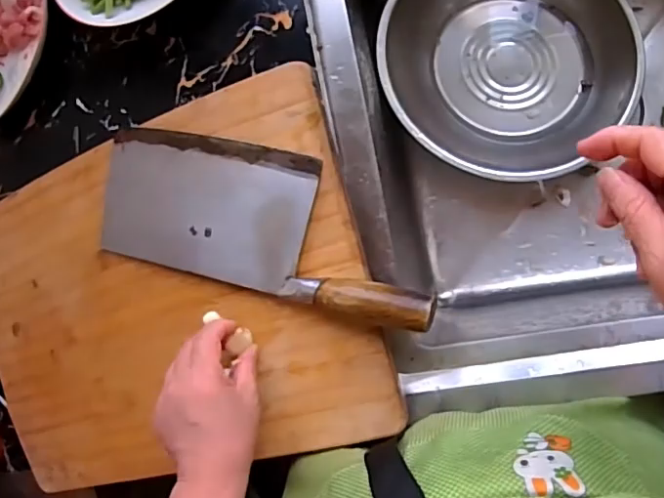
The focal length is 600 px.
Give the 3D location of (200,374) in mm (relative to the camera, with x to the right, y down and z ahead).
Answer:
(-93, 85, 410)

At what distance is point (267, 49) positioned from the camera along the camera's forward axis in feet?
1.612

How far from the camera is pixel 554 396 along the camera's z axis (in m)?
0.467

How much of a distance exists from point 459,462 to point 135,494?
0.460 metres

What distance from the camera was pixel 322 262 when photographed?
0.475 meters

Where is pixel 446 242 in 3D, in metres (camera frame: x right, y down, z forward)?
(0.130, -0.009, 0.686)

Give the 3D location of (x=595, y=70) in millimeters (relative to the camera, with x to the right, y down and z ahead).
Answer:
(290, -217, 625)

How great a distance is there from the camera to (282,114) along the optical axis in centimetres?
47.6

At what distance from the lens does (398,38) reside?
0.679 metres

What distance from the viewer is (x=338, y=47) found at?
0.493 metres

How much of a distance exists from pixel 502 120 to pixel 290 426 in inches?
16.11

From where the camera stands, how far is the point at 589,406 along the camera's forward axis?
41.9cm

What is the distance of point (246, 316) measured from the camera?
0.493 meters

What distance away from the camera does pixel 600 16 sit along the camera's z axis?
591 millimetres
